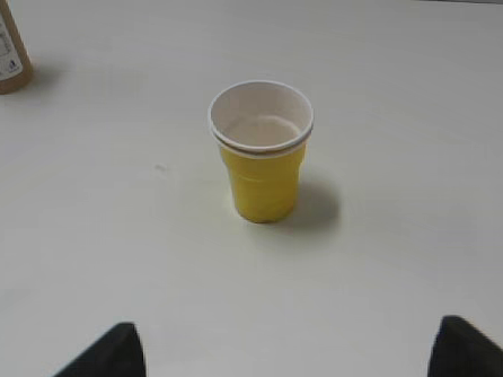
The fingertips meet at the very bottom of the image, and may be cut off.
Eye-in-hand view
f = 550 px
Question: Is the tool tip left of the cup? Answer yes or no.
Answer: No.

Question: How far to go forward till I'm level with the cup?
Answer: 30.4 centimeters.

